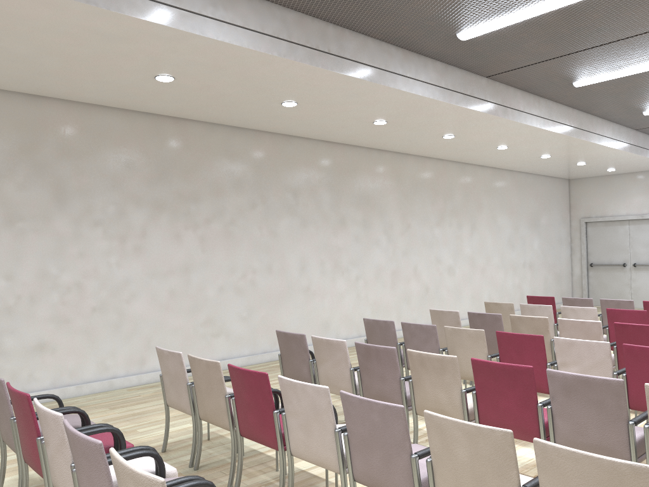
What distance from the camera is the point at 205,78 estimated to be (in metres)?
5.97

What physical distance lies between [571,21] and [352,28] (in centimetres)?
230

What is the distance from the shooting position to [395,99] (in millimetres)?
6932

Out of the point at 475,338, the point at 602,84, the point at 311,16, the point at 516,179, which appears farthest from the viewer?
the point at 516,179

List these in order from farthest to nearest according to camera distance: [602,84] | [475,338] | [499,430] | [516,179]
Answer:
[516,179] → [602,84] → [475,338] → [499,430]

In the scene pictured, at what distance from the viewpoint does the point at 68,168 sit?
6677mm

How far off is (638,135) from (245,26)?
9.76 metres

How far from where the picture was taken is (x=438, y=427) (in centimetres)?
254

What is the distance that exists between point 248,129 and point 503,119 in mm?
3744

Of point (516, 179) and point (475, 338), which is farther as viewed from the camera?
point (516, 179)

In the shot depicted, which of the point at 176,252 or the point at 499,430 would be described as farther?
the point at 176,252

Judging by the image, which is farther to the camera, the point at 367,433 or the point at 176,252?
the point at 176,252

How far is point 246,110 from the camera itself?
24.0 ft

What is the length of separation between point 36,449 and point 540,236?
13446mm

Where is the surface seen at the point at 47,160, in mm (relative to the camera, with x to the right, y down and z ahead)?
(-3211, -973, 6524)

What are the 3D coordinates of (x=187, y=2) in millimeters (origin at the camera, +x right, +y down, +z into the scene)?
(-1148, -2018, 4704)

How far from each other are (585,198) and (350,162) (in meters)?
8.59

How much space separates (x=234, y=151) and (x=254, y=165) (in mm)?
389

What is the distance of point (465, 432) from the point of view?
2422 millimetres

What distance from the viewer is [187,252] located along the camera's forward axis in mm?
7697

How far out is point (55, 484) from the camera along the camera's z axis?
295 centimetres

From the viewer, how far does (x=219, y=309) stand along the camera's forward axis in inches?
315

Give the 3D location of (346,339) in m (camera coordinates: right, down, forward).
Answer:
(0.39, 1.64, 9.66)
